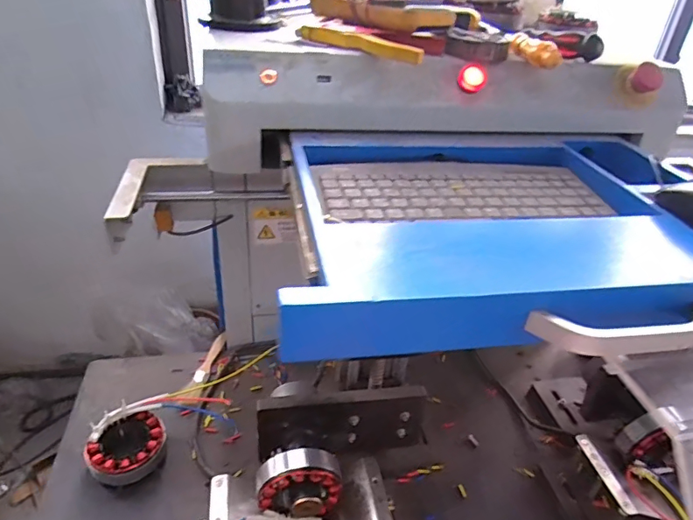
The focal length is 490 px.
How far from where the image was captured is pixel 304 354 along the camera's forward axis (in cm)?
32.0

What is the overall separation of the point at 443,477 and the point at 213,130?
1.637 feet

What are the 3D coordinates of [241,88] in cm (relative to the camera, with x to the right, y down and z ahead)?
(-11.2, -18.1, 51.8)

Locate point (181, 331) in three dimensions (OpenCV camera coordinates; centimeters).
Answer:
(-47.9, 20.7, 141.9)

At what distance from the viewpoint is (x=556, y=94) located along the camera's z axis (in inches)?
23.46

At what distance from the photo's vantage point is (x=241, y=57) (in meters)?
0.522

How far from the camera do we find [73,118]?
4.381 feet

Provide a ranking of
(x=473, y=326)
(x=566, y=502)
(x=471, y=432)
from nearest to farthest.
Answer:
(x=473, y=326) < (x=566, y=502) < (x=471, y=432)

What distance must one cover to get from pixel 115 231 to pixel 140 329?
0.983 m

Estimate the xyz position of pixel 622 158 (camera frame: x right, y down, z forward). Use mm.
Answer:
(330, -122, 583)

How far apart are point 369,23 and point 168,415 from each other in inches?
21.90

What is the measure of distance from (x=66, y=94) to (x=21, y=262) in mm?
601

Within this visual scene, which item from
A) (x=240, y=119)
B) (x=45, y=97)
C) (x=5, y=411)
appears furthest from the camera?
(x=5, y=411)

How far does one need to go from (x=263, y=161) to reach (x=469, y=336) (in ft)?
1.072

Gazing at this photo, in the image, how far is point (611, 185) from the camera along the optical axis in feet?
1.671

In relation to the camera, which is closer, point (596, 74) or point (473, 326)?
point (473, 326)

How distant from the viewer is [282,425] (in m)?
0.533

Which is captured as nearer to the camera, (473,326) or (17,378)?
(473,326)

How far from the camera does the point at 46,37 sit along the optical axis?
124.0 cm

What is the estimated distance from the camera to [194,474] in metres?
0.588

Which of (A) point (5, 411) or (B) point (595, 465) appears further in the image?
(A) point (5, 411)

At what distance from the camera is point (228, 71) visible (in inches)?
20.39

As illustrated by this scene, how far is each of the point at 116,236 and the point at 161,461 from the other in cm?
28.8
